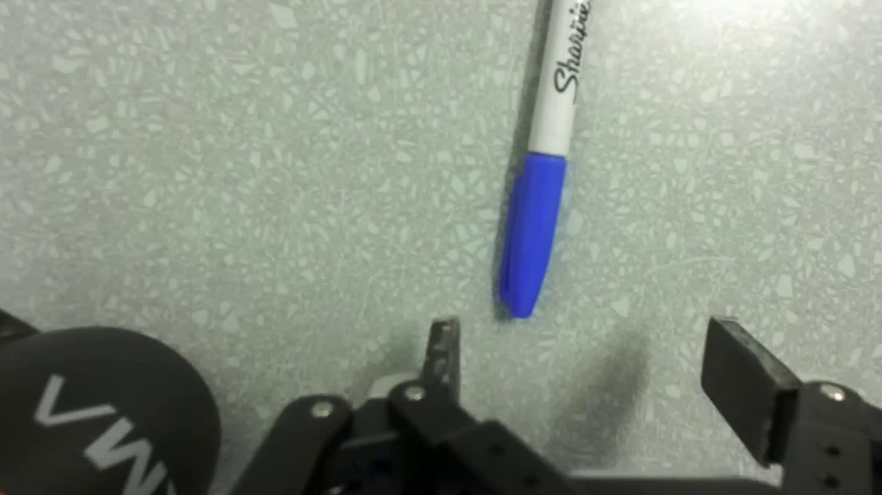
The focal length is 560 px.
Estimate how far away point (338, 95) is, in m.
0.167
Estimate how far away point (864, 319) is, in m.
0.190
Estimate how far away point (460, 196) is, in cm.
17.6
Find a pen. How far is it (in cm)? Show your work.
Pixel: (535, 196)
Edges: (527, 154), (566, 161)
Size in the image = √((566 - 527)² + (161 - 154)²) = 40 px
Physical size ≈ 1.2 cm
Depth = focal length · physical size / size in the image = 560 · 1.2 / 40 = 16.8 cm
